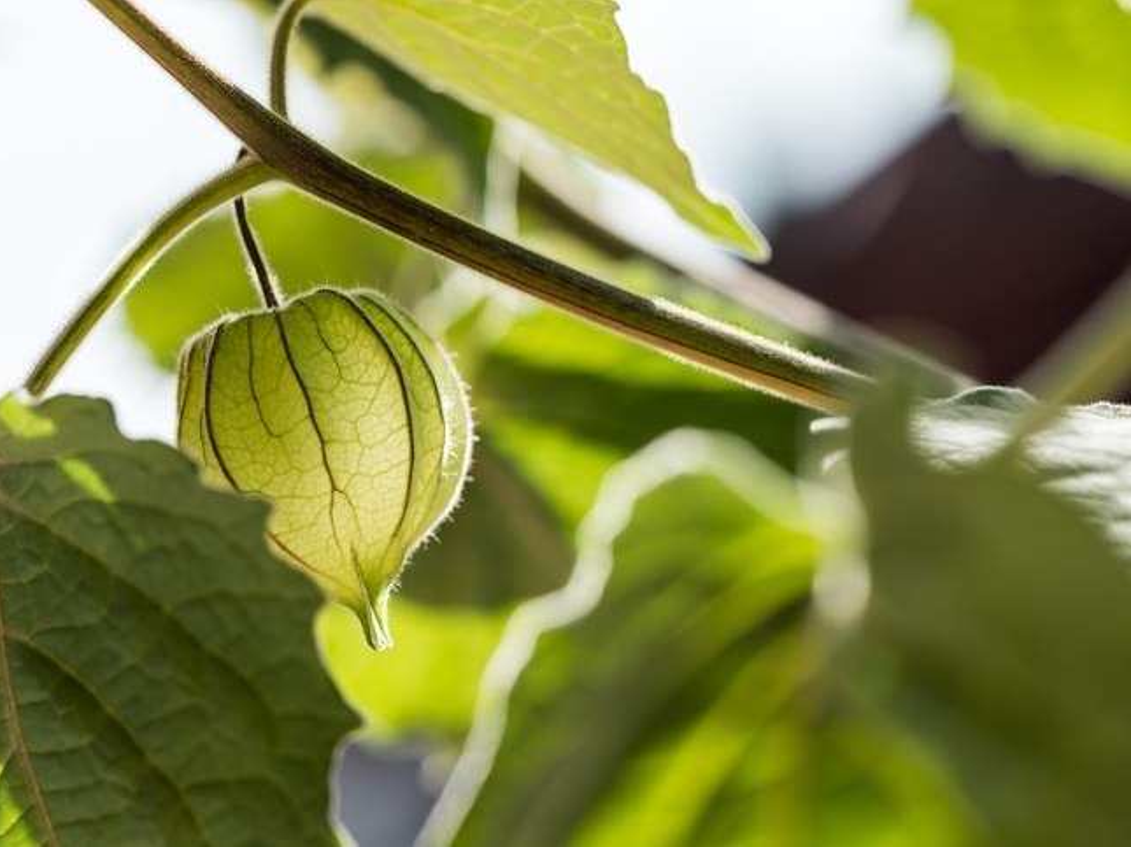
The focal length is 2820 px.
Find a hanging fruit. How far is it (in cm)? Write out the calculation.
Pixel: (330, 435)
Opposite edges: (256, 313), (390, 642)
Span in the image = √((390 - 256)² + (642 - 313)²) = 355 px
True span ≈ 3.9 cm
Depth = focal length × true span / span in the image = 2820 × 3.9 / 355 = 31.0 cm
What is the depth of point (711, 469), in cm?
34.3
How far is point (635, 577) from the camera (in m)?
0.329
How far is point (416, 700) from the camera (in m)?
0.449
